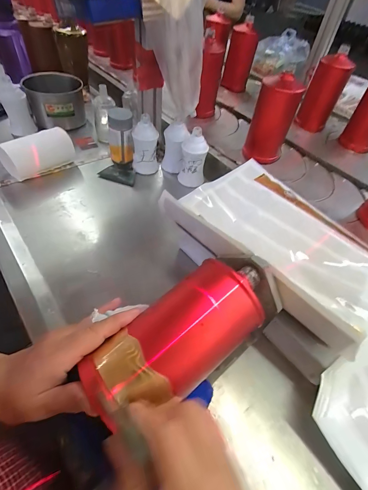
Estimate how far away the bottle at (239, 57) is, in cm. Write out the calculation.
Opposite edges: (248, 21), (231, 92)
Real span ~ 23.9 cm
Span in the image = sqrt((248 - 231)**2 + (92 - 21)**2) = 73 px
Focal length ~ 260 px
Depth = focal length * real span / span in the image = 260 * 23.9 / 73 = 85.1 cm
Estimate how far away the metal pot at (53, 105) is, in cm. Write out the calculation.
Opposite edges: (21, 87), (83, 87)
Real span ~ 16.3 cm
Span in the image = 83 - 21 = 62 px
Depth = focal length * real span / span in the image = 260 * 16.3 / 62 = 68.4 cm
